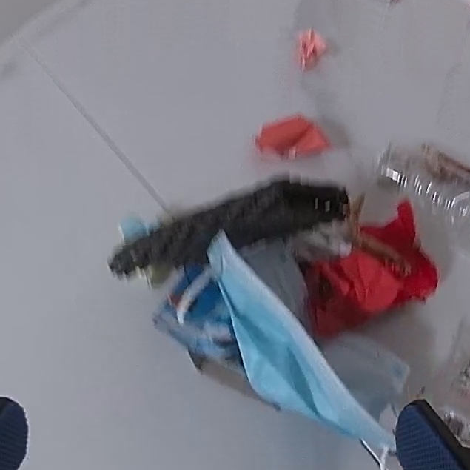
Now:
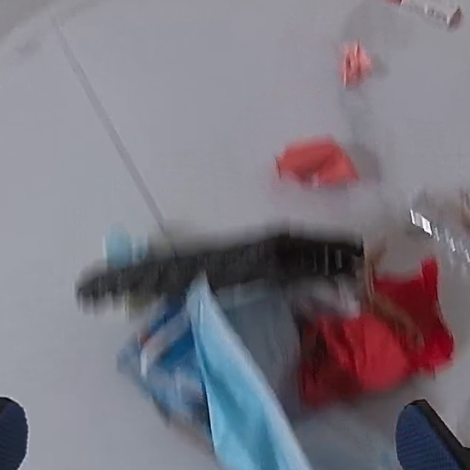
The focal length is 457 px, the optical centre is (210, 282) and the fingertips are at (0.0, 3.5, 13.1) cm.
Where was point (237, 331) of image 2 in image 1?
[256, 273]
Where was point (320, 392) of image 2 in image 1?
[330, 321]
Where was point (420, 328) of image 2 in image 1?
[405, 260]
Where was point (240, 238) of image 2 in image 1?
[250, 188]
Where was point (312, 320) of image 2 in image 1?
[312, 263]
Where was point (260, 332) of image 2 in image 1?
[273, 275]
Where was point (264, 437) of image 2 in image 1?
[293, 362]
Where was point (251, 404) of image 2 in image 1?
[277, 334]
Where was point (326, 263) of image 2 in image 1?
[319, 210]
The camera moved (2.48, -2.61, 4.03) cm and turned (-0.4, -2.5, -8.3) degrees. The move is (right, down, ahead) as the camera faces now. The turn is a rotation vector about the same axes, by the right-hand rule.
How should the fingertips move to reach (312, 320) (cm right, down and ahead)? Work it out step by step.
In image 1: (312, 263)
Lens distortion: small
Without the rotation = (312, 263) rotated by (0.4, 2.5, 8.3) degrees = (335, 276)
Shift in y = 276 − 320 = -44 px
Pixels from centre = 276 − 282 = -6 px
Depth = (focal length × move down − pixels from centre × move ahead) ÷ shift = (457 × (-2.61) − (-6) × 4.03) ÷ (-44) = (-1192.77 − (-24.18)) ÷ (-44) = -1168.59 ÷ (-44) = 26.6 cm
Right of the camera ≈ 6.1 cm
Down from the camera ≈ 2.3 cm
From the fingertips = (right, down, depth) − fingertips = (6.1, 2.3, 26.6) − (0.0, 3.5, 13.1) = (6.1, -1.2, 13.5) cm
Between the fingers? no
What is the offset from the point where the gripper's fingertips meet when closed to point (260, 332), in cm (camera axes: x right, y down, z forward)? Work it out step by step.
In image 1: (273, 275)
Lens distortion: small
Without the rotation = (273, 275) rotated by (0.4, 2.5, 8.3) degrees = (294, 282)
Shift in y = 282 − 332 = -50 px
Pixels from centre = 282 − 282 = 0 px
Depth = (focal length × move down − pixels from centre × move ahead) ÷ shift = (457 × (-2.61) − 0 × 4.03) ÷ (-50) = (-1192.77 − 0) ÷ (-50) = -1192.77 ÷ (-50) = 23.9 cm
Right of the camera = (x − centre x) × depth ÷ focal length = (260 − 210) × 23.9 ÷ 457 = 2.6 cm
Down from the camera = (y − centre y) × depth ÷ focal length = (332 − 282) × 23.9 ÷ 457 = 2.6 cm
From the fingertips = (right, down, depth) − fingertips = (2.6, 2.6, 23.9) − (0.0, 3.5, 13.1) = (2.6, -0.9, 10.8) cm
Between the fingers? no
